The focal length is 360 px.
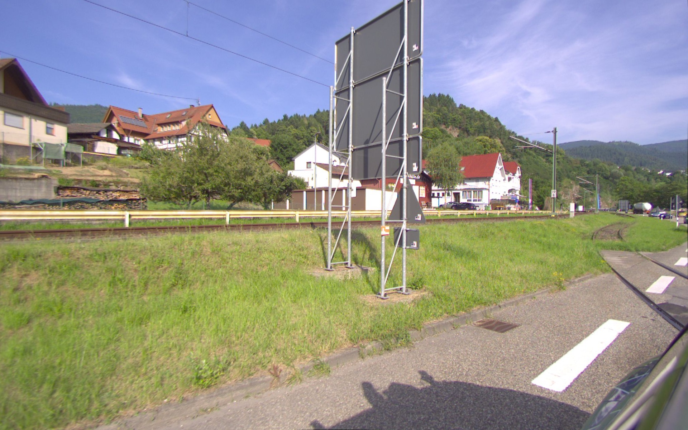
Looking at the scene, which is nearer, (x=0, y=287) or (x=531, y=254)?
(x=0, y=287)

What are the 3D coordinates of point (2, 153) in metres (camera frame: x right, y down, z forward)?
(-28.20, -4.64, 29.75)

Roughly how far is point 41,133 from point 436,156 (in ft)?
174

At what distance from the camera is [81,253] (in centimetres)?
501

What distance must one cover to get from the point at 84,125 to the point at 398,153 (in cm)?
5990

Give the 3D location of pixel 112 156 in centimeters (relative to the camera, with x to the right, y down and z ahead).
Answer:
(-2631, -611, 4125)

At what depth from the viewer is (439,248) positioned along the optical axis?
915cm

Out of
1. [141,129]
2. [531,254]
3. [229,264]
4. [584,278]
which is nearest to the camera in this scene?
[229,264]

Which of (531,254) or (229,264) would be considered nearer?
(229,264)

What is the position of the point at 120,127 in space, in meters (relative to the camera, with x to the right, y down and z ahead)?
(-38.92, -14.33, 63.35)

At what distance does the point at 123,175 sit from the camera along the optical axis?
36.1 metres

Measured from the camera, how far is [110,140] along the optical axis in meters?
50.6

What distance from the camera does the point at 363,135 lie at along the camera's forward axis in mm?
6837

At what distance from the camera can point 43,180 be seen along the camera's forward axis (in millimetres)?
27406

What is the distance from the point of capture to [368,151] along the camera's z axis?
6710 mm

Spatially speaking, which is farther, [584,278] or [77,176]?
[77,176]

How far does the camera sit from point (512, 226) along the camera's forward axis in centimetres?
1636

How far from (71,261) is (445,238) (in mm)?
8141

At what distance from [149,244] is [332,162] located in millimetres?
3372

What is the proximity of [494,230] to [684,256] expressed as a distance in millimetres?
6359

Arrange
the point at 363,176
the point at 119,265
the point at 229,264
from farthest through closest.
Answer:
the point at 363,176 → the point at 229,264 → the point at 119,265

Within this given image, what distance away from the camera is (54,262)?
4650mm

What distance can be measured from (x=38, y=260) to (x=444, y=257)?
7.37 meters
